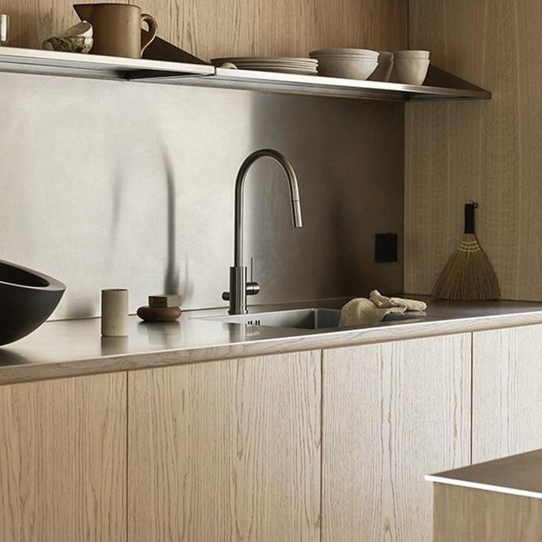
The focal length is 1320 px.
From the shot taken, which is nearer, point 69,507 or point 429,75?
point 69,507

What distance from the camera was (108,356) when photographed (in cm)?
259

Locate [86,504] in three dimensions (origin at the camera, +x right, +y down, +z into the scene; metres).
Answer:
(-0.35, 0.45, 2.56)

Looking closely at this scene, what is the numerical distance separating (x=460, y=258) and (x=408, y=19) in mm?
804

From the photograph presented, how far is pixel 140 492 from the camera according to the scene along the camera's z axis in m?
2.66

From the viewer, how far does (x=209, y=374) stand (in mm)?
2790

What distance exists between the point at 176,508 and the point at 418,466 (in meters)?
0.84

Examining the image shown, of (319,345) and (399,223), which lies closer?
(319,345)

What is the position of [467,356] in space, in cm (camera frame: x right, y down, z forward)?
(51, 22, 349)

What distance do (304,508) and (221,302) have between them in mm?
834

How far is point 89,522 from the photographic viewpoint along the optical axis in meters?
2.56

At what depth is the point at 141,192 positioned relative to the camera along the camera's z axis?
3462 millimetres

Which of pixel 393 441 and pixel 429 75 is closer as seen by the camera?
pixel 393 441

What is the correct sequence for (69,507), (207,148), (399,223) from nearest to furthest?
(69,507) < (207,148) < (399,223)

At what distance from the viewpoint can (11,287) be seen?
2.56 meters

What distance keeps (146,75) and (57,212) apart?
0.42 metres

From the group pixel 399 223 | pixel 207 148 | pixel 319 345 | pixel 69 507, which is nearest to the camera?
pixel 69 507

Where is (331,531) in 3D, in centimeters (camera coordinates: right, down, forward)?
(14, 60, 312)

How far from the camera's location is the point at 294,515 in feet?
9.89

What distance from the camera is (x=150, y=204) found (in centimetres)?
349

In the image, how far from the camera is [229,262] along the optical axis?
12.3 feet

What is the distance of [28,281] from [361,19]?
5.55 ft

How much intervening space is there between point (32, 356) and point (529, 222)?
6.44 feet
